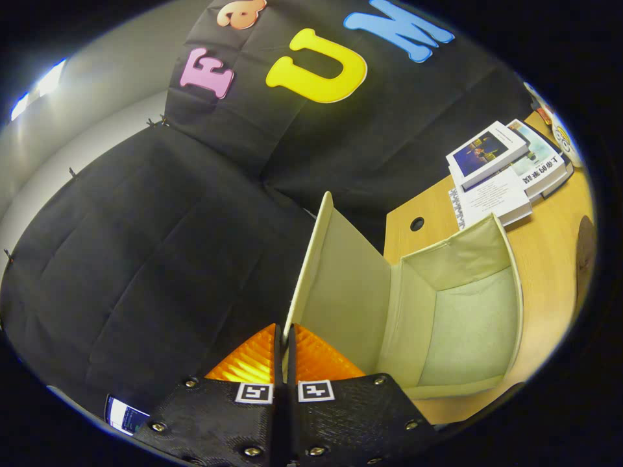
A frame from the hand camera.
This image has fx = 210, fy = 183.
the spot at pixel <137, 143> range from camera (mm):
713
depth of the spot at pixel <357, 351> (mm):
209
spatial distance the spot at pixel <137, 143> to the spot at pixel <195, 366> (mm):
1189
